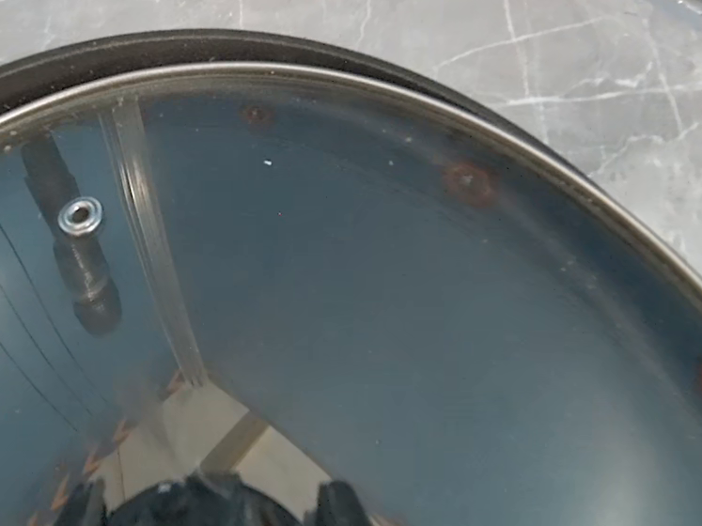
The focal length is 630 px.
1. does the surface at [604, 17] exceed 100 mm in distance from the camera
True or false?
true
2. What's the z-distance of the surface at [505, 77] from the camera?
roughly 20.1 cm
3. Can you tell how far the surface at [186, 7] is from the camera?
roughly 19.1 cm
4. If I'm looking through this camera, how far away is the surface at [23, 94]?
roughly 15.5 cm
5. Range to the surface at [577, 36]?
roughly 21.1 cm
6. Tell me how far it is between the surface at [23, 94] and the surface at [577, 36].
roughly 17.0 cm
